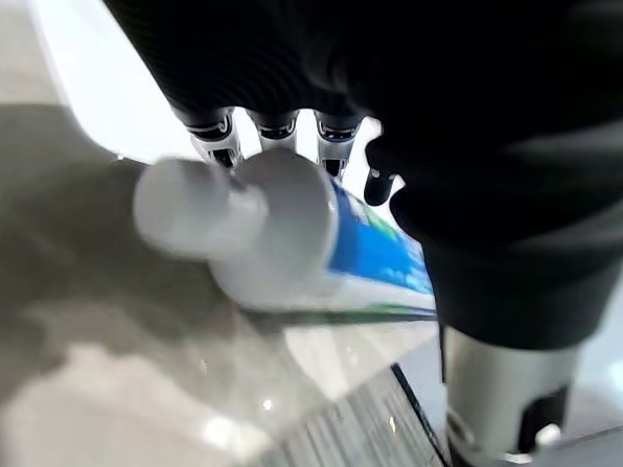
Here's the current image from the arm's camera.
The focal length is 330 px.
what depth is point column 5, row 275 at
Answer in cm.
about 9.9 cm

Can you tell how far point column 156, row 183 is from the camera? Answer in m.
about 0.085 m

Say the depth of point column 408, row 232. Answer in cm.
about 7.2 cm

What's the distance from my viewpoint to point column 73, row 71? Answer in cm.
about 13.1 cm

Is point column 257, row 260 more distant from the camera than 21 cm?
nope

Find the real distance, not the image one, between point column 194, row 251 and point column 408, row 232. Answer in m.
about 0.059 m

